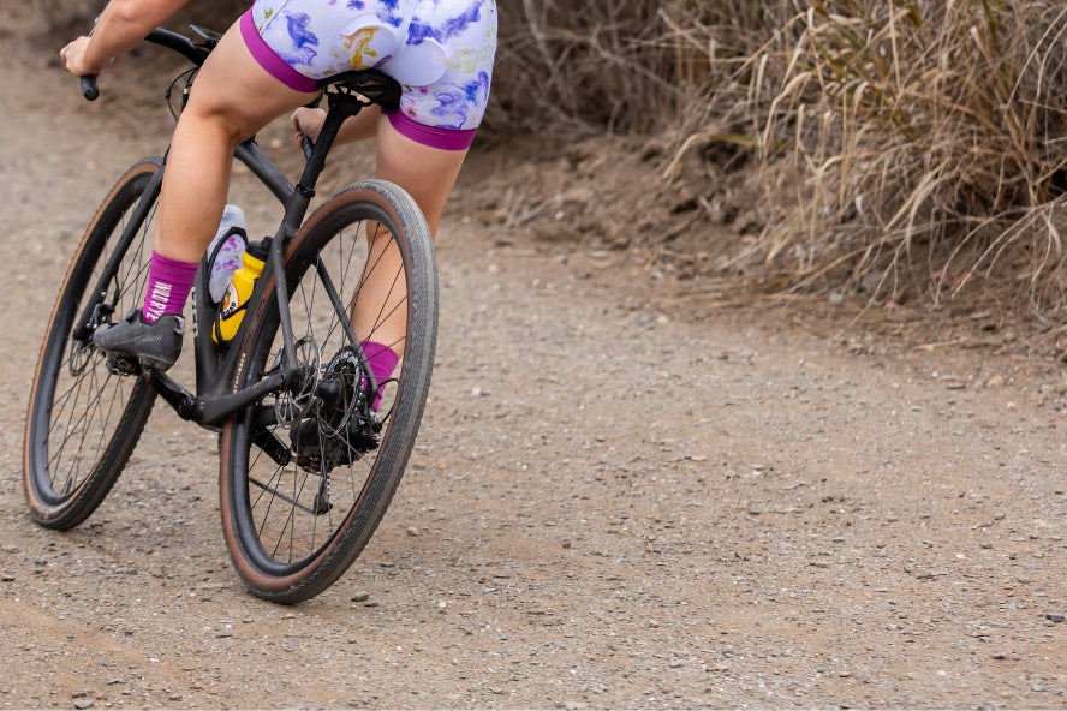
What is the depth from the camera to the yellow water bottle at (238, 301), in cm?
740.2
